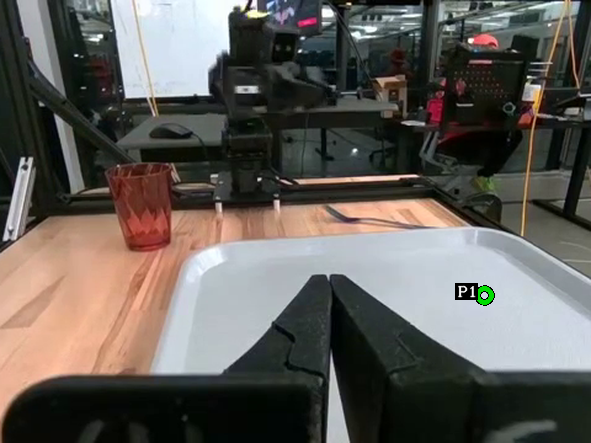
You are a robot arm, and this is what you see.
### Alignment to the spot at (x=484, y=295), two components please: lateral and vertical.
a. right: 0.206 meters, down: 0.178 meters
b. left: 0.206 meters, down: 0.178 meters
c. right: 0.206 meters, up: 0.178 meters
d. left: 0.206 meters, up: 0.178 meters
a

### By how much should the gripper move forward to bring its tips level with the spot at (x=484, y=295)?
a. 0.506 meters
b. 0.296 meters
b

